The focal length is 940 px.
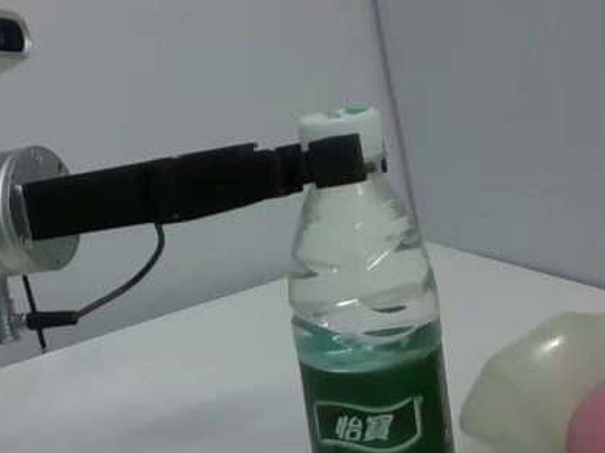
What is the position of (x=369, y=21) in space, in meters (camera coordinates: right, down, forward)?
(0.060, -0.184, 0.852)

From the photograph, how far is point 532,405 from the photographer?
44.3 cm

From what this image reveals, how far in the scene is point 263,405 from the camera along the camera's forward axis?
582 millimetres

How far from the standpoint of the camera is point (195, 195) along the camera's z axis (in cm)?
36.7

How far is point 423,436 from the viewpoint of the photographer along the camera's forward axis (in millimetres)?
378

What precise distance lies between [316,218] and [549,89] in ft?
1.170

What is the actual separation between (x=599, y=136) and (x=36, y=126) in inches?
17.25

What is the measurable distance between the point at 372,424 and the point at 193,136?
0.487 meters

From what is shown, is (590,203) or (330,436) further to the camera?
(590,203)

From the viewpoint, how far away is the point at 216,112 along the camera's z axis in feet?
2.692

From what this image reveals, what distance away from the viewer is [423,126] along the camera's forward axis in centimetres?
82.9

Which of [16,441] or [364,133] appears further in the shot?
[16,441]

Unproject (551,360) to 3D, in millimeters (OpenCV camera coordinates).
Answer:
(119, 64, 466)

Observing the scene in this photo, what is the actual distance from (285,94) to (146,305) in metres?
0.225

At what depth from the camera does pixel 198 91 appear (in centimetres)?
81.3

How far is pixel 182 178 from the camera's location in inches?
14.44

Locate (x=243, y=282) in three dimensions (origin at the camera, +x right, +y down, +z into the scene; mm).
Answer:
(-53, 51, 851)

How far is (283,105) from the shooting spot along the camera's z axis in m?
0.839

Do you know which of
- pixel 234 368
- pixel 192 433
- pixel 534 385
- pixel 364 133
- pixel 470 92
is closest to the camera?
pixel 364 133

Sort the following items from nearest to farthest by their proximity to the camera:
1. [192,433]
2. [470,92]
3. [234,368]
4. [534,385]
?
1. [534,385]
2. [192,433]
3. [234,368]
4. [470,92]

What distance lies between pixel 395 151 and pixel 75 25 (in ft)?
1.006

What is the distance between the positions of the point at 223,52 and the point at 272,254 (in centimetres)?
18.7

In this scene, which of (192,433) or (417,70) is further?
(417,70)
